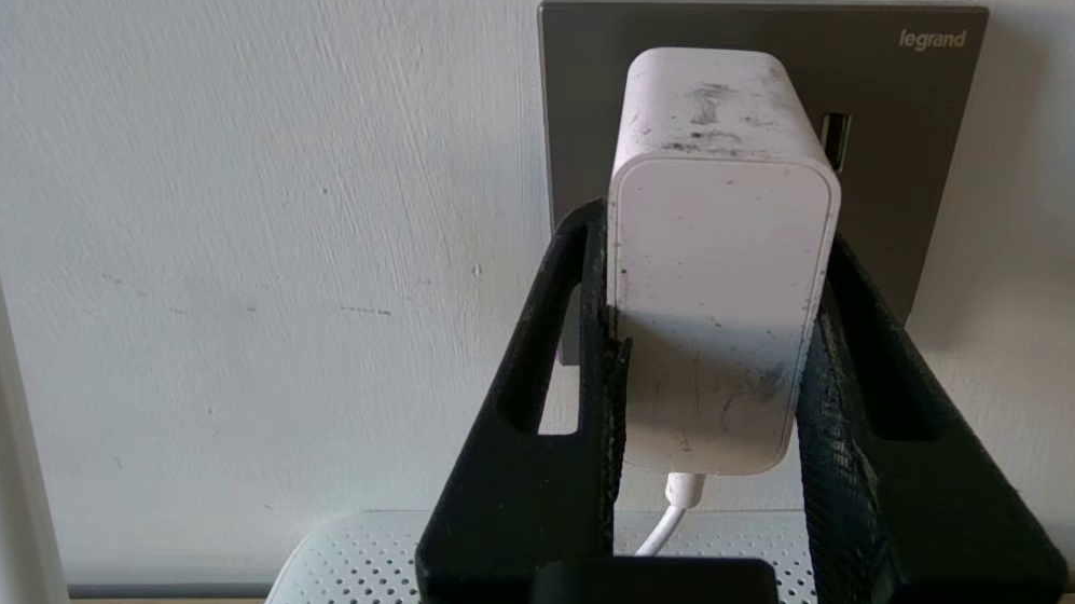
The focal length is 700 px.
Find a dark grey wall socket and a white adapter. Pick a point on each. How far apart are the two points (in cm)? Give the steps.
Dark grey wall socket: pixel (877, 59), depth ≈ 14.6 cm
White adapter: pixel (724, 196), depth ≈ 9.2 cm
Difference in the image plane ≈ 5.1 cm
Depth difference = 14.6 − 9.2 = 5.4 cm
Straight-line distance = √(difference in the image plane² + depth difference²) = √(5.1² + 5.4²) = 7.4 cm
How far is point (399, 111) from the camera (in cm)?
15.9
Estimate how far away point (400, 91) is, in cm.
15.7
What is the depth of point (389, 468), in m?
0.215
